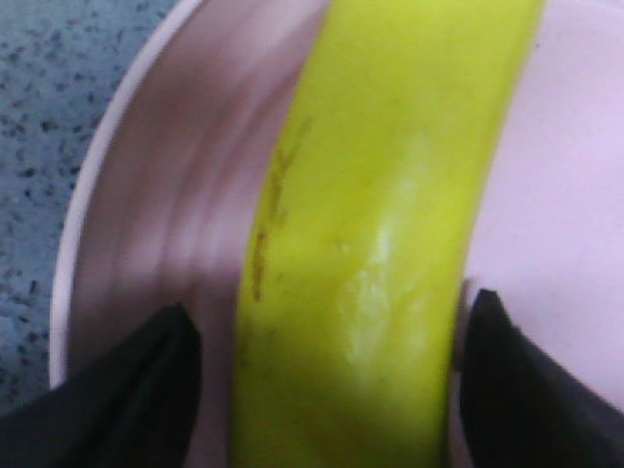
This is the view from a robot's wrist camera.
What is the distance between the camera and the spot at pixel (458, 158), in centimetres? The spot at pixel (458, 158) sits about 9.7cm away.
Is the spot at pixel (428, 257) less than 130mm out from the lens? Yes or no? Yes.
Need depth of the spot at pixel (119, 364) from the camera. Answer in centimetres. Approximately 9.4cm.
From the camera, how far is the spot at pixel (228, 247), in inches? About 5.2in.
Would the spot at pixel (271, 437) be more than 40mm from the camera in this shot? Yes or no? Yes.
